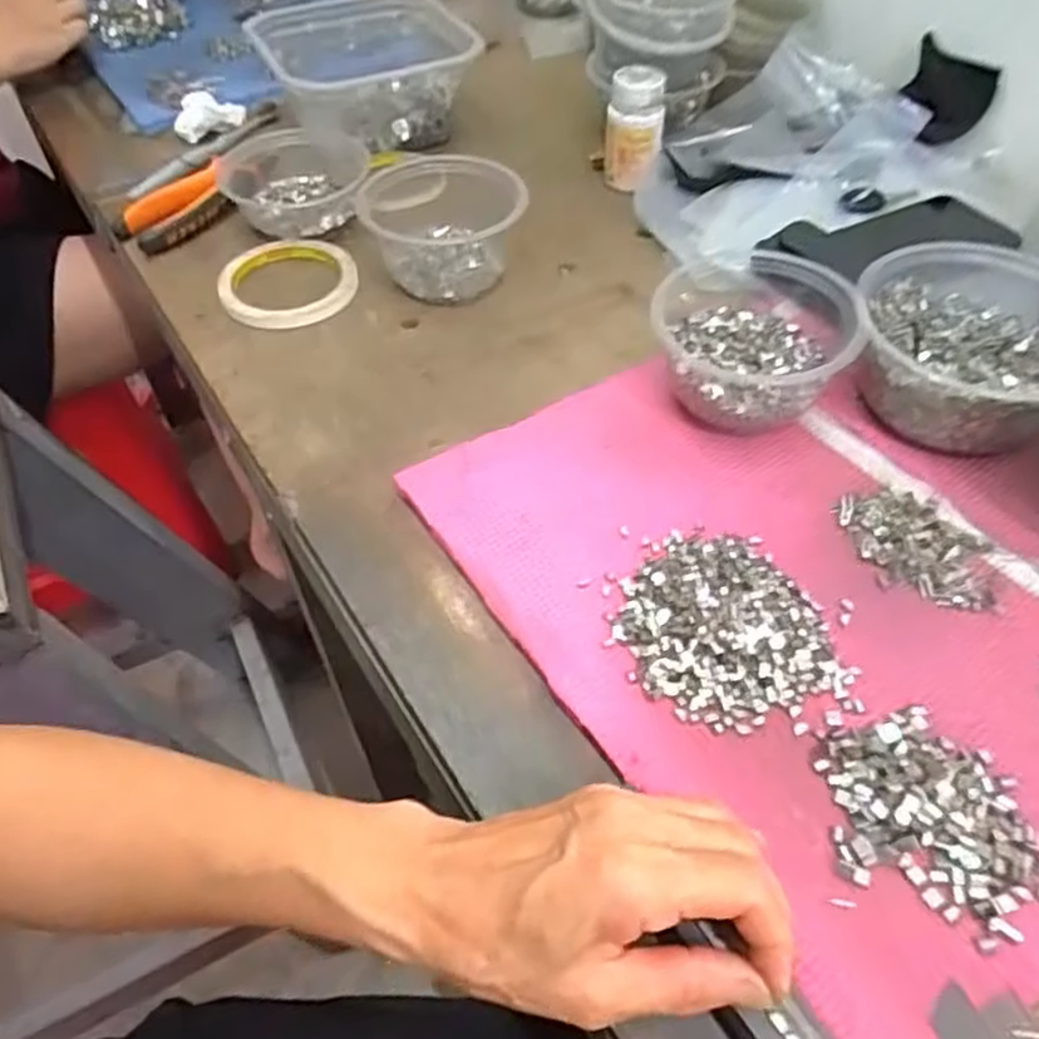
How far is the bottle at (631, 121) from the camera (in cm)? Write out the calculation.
Opposite edges: (640, 64), (628, 192)
Physical size ≈ 10.3 cm
Size in pixels = √((640 − 628)² + (192 − 64)²) = 129 px
Focal length ≈ 820 px
Distance = focal length × physical size ÷ size in pixels = 820 × 10.3 ÷ 129 = 65.5 cm
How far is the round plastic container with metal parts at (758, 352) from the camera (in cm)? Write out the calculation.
Opposite edges: (651, 325), (867, 325)
Physical size ≈ 12.8 cm
Size in pixels = 867 − 651 = 216 px
Distance = focal length × physical size ÷ size in pixels = 820 × 12.8 ÷ 216 = 48.6 cm
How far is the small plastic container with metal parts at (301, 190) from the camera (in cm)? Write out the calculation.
Opposite edges: (216, 172), (369, 172)
Physical size ≈ 11.9 cm
Size in pixels = 369 − 216 = 153 px
Distance = focal length × physical size ÷ size in pixels = 820 × 11.9 ÷ 153 = 63.8 cm
